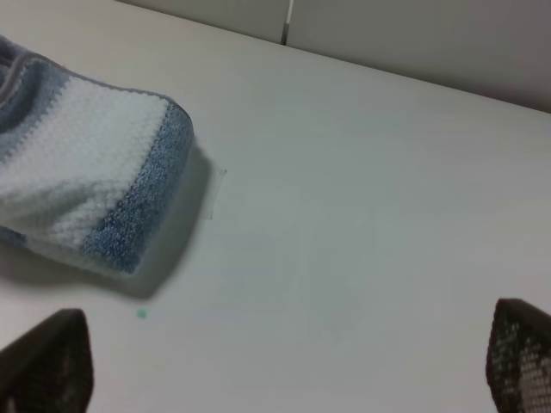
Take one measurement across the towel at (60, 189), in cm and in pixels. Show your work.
Real size ≈ 15.9 cm
Edge pixels: (37, 253), (99, 82)
Size in pixels = √((99 − 37)² + (253 − 82)²) = 182 px
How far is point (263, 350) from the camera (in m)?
0.399
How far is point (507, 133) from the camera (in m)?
0.622
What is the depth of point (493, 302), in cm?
46.2
